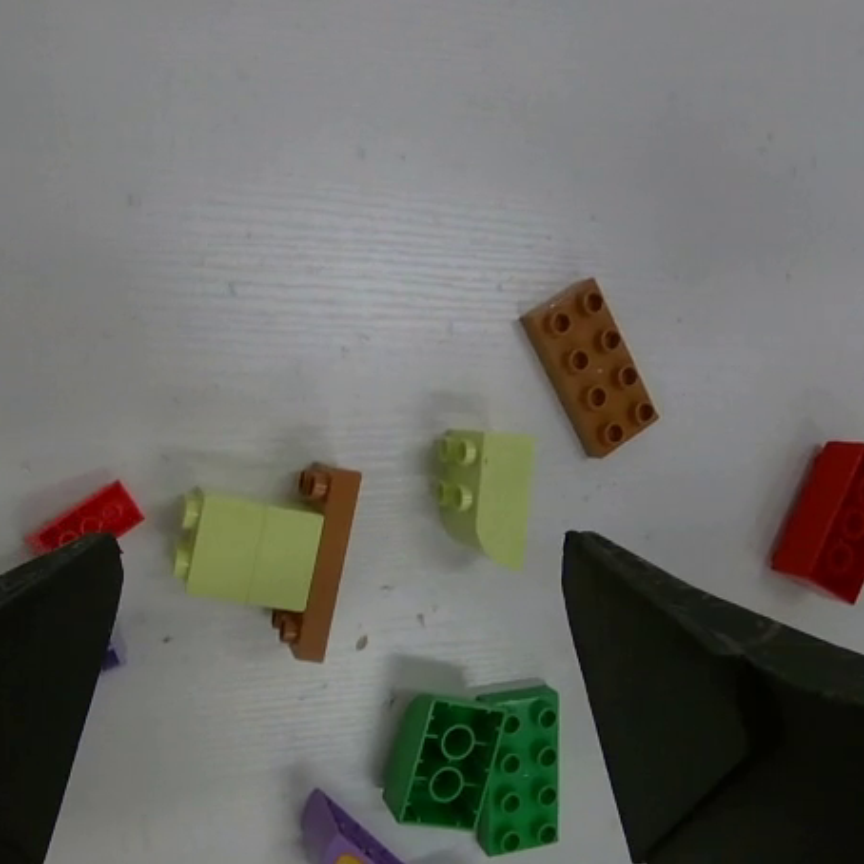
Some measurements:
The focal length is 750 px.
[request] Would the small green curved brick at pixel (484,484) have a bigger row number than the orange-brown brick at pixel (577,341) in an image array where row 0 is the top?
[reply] Yes.
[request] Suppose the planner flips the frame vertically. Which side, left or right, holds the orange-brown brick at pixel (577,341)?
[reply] Right.
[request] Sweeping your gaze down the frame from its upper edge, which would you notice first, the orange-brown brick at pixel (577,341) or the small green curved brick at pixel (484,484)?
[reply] The orange-brown brick.
